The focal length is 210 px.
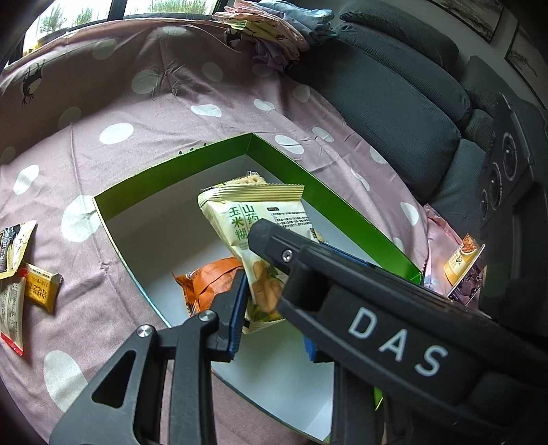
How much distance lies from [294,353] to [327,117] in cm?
62.6

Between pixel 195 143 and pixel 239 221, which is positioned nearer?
pixel 239 221

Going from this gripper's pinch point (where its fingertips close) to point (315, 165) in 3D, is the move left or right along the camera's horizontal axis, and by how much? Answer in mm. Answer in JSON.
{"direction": "right", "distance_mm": 84}

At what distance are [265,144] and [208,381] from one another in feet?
0.807

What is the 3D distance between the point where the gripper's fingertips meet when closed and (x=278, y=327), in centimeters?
8.9

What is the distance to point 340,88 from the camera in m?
0.574

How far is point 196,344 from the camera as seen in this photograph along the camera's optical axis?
0.198ft

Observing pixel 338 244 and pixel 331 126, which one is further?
pixel 331 126

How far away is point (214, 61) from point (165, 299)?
0.599m

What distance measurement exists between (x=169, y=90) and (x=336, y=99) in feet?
1.655

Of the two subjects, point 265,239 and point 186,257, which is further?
point 186,257

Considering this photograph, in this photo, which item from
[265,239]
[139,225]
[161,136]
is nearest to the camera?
[265,239]

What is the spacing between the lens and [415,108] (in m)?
0.510

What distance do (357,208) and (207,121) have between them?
0.334m

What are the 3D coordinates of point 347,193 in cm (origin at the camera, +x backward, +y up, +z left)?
(-39.0, 5.9, -14.1)

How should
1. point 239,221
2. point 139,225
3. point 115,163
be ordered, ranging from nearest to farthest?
1. point 239,221
2. point 139,225
3. point 115,163

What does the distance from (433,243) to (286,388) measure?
532 millimetres

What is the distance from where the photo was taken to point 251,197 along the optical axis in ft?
0.441

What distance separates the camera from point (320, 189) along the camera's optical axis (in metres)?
0.232

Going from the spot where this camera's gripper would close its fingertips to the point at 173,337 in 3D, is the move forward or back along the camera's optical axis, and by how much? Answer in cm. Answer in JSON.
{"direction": "back", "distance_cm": 6.4}

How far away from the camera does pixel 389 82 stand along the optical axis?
531 mm

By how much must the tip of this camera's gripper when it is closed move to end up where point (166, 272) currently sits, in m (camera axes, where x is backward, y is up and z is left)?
(-0.053, -0.013, 0.106)

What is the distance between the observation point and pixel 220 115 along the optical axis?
0.396m

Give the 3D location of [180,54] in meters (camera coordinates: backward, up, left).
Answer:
(-0.365, 0.431, 0.240)

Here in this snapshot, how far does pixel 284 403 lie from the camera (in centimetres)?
14.1

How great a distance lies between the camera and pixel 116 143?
25.5cm

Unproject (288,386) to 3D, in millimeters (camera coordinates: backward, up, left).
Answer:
(-153, -152, -12)
